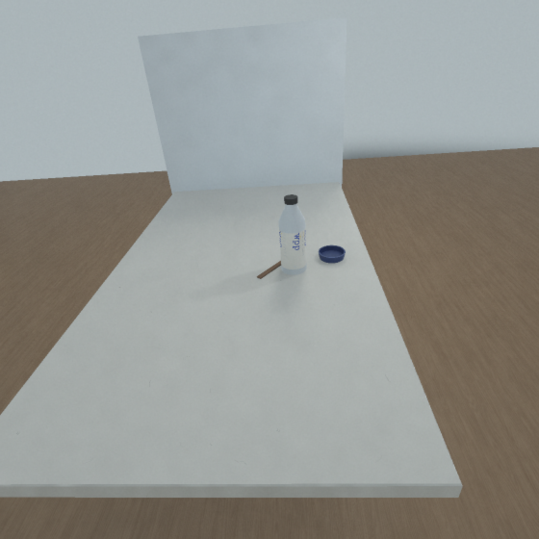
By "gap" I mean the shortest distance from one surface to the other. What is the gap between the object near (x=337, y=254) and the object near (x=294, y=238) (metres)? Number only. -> 0.044
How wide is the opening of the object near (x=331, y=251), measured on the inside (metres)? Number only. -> 0.061
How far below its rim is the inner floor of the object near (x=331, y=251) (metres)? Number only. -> 0.013
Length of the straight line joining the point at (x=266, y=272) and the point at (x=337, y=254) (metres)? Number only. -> 0.193
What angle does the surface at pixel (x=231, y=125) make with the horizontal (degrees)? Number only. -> 90
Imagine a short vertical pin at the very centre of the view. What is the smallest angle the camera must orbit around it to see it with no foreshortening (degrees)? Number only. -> 31
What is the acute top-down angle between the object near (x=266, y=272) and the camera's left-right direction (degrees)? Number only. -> 50
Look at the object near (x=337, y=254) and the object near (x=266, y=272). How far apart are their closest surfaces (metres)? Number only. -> 0.077
